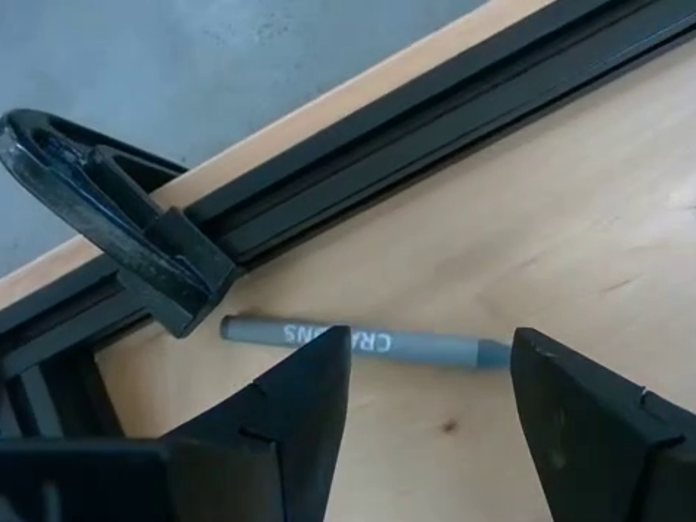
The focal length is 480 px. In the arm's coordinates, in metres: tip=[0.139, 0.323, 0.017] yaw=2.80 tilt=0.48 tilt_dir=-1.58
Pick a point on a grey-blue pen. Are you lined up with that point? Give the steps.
Grey-blue pen: at (424, 348)
Going straight down, the gripper lands at: (442, 344)
Offset right in the image ≈ -0.005 m
Offset up in the image ≈ -0.002 m
Image right, in the arm's axes = (cos(yaw), sin(yaw)) = (cos(2.80), sin(2.80)) = (-0.942, 0.335)
Image up, in the arm's axes = (-sin(yaw), cos(yaw)) = (-0.335, -0.942)
Move = offset right · image right + offset up · image up = -0.005 · (-0.942, 0.335) + (-0.002) · (-0.335, -0.942) = (0.005, 0.000) m
Goal = tip + move = (0.139, 0.323) + (0.005, 0.000) = (0.144, 0.323) m
Distance to move = √(0.005² + 0.000²) = 0.005 m
Lined up (within 0.02 m)? 0.005 < 0.02, so yes
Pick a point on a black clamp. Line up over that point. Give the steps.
Black clamp: at (84, 173)
Going straight down, the gripper lands at: (442, 344)
Offset right in the image ≈ -0.088 m
Offset up in the image ≈ 0.045 m
Image right, in the arm's axes = (cos(yaw), sin(yaw)) = (cos(2.80), sin(2.80)) = (-0.942, 0.335)
Image up, in the arm's axes = (-sin(yaw), cos(yaw)) = (-0.335, -0.942)
Move = offset right · image right + offset up · image up = -0.088 · (-0.942, 0.335) + 0.045 · (-0.335, -0.942) = (0.068, -0.072) m
Goal = tip + move = (0.139, 0.323) + (0.068, -0.072) = (0.207, 0.251) m
Distance to move = √(0.068² + (-0.072)²) = 0.099 m
Lined up to begin with (within 0.02 m)? 0.099 ≥ 0.02, so no
